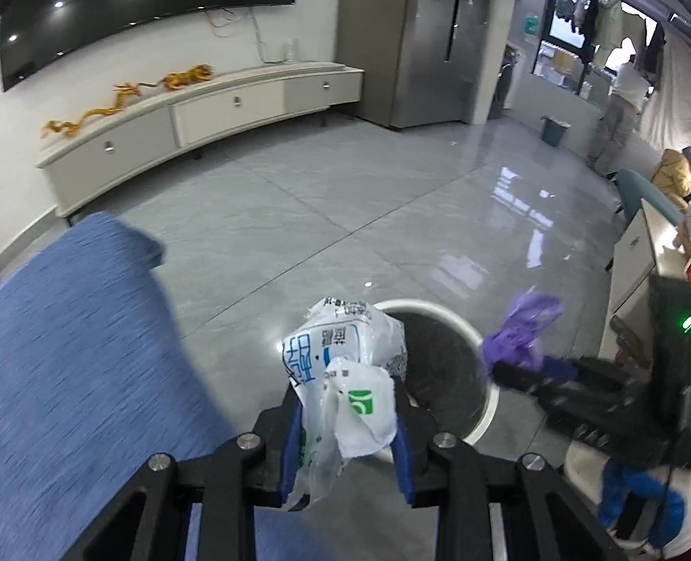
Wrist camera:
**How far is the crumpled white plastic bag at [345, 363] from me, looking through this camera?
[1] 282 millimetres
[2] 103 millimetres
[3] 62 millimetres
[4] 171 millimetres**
2

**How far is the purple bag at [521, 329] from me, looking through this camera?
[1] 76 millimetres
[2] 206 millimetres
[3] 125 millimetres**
2

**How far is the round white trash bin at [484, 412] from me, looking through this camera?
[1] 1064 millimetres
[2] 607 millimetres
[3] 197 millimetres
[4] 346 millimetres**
4

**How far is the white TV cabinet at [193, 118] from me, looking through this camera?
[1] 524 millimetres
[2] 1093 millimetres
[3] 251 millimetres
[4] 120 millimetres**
2

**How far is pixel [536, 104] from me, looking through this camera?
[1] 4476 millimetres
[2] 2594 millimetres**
2

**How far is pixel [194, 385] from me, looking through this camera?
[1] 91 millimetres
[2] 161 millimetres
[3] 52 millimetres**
2

